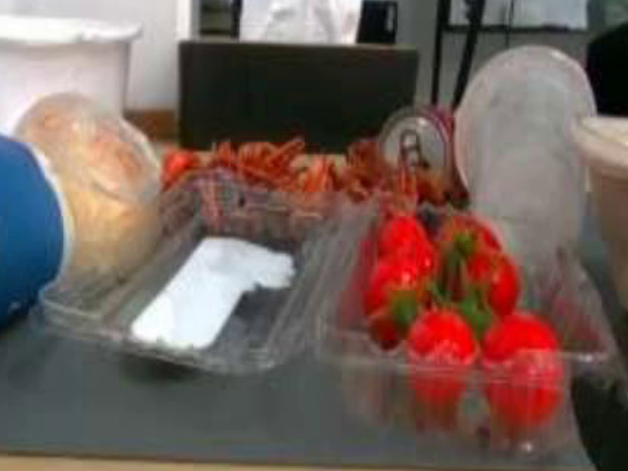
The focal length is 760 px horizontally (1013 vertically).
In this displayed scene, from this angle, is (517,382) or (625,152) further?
(625,152)

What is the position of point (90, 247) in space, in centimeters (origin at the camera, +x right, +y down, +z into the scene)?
(-10.4, 0.4, 34.4)

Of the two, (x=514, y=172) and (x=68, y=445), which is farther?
(x=514, y=172)

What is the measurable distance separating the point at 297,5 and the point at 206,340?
0.513 metres

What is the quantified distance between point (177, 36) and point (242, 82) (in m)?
0.107

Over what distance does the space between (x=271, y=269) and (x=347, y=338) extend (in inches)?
4.87

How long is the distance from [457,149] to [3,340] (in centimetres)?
33.3

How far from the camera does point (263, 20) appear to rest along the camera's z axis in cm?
75.9

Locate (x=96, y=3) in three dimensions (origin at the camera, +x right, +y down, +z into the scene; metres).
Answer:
(-0.219, -0.175, 0.762)

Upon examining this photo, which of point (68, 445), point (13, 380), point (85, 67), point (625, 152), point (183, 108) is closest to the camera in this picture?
point (68, 445)

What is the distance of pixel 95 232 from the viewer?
0.345 metres

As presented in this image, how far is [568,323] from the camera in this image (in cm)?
29.3

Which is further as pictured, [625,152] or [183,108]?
[183,108]

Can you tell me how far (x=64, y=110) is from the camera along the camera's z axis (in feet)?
1.196

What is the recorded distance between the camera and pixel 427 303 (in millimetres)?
318

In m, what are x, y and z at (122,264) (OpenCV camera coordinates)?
(-0.092, 0.011, 0.358)

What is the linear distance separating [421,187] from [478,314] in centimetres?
18.9

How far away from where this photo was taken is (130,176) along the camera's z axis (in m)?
0.364

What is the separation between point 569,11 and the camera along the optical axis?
2.706 m

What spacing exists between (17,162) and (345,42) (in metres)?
0.498

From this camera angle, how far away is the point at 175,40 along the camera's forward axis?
77.8 centimetres

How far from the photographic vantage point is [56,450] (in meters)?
0.229

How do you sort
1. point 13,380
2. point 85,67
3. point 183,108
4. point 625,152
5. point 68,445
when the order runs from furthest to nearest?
point 183,108
point 85,67
point 625,152
point 13,380
point 68,445
